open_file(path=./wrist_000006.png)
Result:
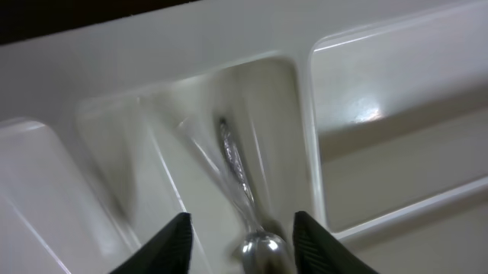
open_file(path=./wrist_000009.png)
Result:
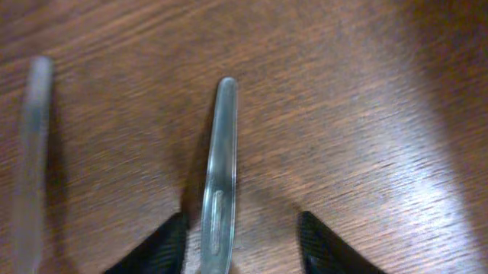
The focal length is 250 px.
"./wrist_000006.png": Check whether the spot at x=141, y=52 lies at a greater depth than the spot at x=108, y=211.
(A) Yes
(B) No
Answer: (B) No
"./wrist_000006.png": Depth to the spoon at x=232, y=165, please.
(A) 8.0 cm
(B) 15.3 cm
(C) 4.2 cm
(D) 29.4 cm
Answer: (B) 15.3 cm
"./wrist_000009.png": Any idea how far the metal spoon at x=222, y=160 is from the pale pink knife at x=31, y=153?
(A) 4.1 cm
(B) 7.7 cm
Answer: (B) 7.7 cm
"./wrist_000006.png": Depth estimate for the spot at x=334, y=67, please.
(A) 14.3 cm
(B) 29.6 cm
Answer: (A) 14.3 cm
